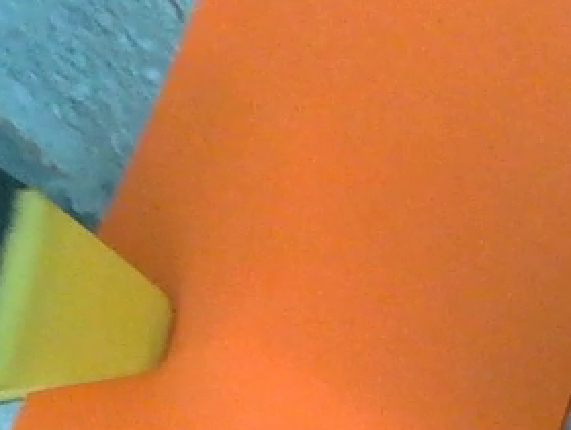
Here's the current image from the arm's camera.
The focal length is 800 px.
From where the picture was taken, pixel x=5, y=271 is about 5.2 in away.
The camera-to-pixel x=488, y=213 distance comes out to 5.4 in.
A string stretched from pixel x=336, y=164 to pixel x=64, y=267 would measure 2.1 in.
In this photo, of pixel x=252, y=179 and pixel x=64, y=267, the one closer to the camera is pixel x=64, y=267.
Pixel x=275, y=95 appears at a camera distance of 6.5 in.
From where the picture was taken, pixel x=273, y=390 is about 6.1 in away.
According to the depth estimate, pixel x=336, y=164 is 6.1 in from the camera.
